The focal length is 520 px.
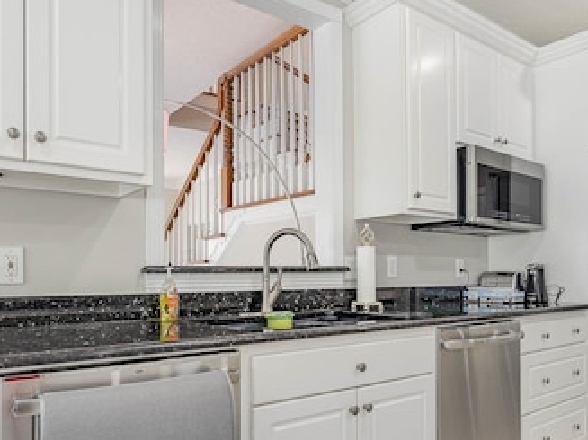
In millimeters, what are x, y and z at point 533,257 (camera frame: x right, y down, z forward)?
(1508, 251, 3285)

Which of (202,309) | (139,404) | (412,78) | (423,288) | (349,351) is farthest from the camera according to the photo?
(423,288)

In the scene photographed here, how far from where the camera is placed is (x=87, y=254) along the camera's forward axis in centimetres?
183

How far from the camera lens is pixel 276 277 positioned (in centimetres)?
230

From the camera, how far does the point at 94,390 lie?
1.14 m

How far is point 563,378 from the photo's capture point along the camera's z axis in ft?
8.91

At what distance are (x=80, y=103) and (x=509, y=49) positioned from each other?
254cm

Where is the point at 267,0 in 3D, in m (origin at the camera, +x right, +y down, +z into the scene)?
(-0.13, -1.00, 2.48)

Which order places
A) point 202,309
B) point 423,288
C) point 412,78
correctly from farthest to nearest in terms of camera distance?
point 423,288 > point 412,78 > point 202,309

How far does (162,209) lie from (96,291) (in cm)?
40

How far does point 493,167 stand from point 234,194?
1905 mm

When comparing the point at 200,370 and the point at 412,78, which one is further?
the point at 412,78

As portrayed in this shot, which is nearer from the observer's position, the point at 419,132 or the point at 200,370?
the point at 200,370

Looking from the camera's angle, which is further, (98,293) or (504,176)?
(504,176)

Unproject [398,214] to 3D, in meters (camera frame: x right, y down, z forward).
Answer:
(0.51, -0.02, 2.55)

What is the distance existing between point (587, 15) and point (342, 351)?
3.00 m

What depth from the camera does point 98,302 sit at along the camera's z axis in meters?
1.80

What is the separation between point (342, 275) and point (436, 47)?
4.02ft

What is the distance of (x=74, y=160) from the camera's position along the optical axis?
4.99 feet

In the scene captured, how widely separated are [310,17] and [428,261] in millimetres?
1495

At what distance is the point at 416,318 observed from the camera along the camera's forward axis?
2.00 meters

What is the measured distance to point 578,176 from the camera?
3.11 meters

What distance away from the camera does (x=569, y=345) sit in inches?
109
